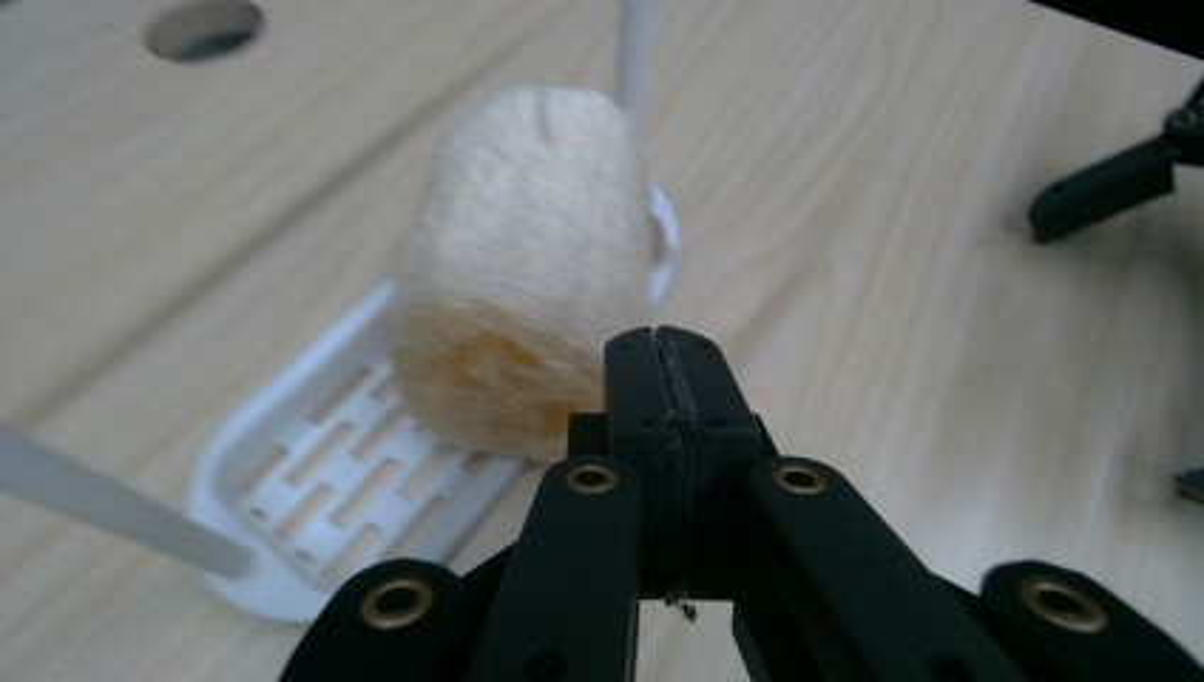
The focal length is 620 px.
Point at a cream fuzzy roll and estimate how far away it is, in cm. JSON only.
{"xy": [523, 268], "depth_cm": 13.7}
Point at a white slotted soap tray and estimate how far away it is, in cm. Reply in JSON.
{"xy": [327, 487], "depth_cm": 16.9}
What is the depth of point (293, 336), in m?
0.196
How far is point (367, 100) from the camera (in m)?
0.253
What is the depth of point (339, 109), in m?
0.250
